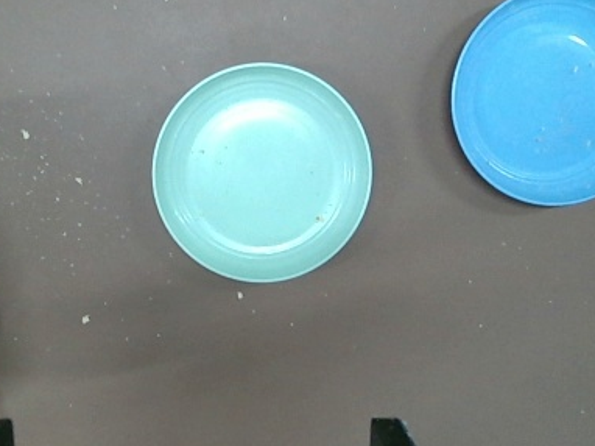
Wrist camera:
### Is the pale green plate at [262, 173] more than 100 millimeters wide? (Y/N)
Y

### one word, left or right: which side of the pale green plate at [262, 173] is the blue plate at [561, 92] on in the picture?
right

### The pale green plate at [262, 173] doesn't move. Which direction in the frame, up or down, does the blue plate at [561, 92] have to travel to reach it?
down

